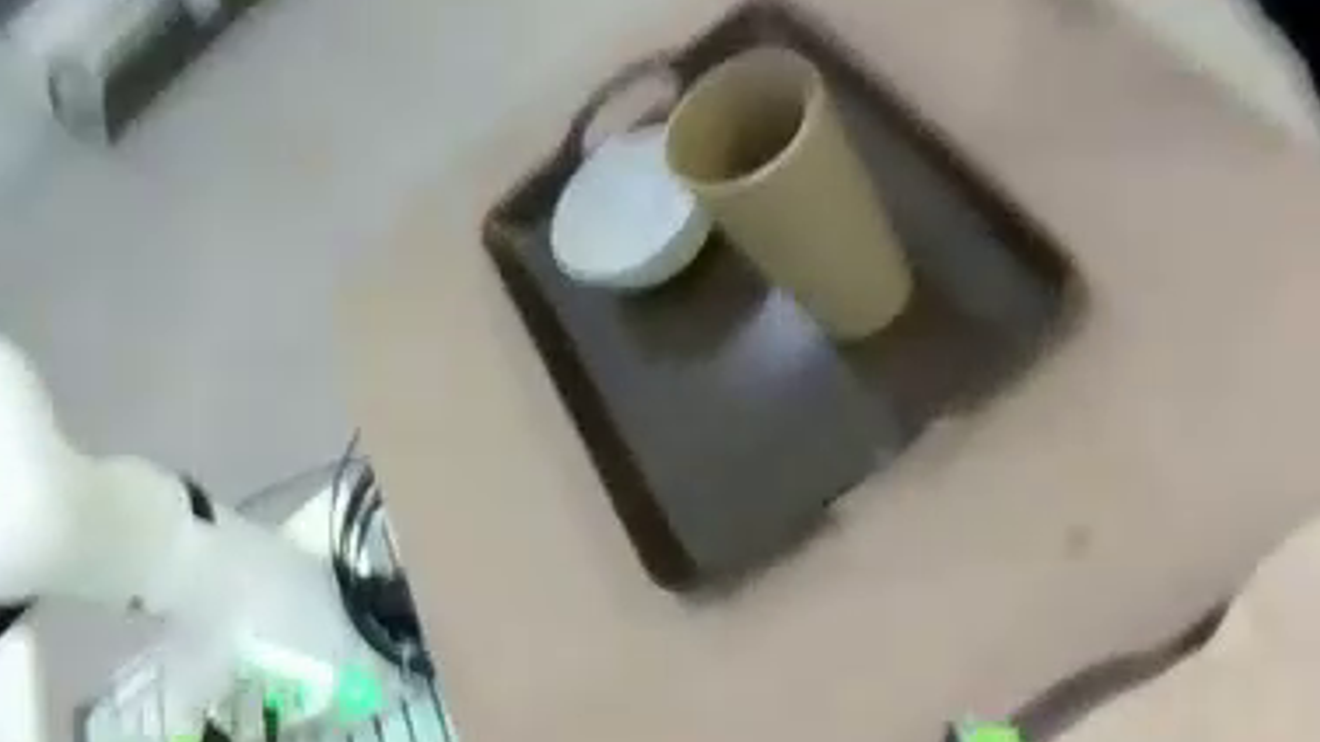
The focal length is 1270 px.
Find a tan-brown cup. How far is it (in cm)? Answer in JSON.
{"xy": [754, 180], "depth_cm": 58.3}
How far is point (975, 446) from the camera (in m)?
0.64
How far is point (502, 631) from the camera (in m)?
0.76
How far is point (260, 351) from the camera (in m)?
2.74
